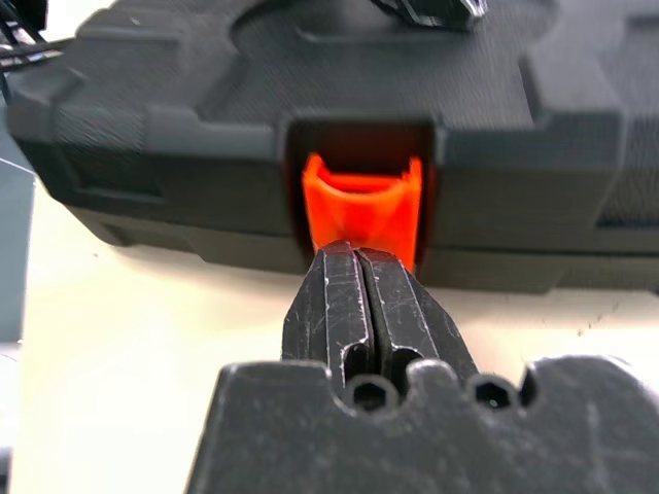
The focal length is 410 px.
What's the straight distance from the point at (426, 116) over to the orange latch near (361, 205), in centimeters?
3
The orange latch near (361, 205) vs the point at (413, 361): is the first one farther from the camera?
yes
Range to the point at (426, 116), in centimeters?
10
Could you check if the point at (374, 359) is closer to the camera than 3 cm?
no
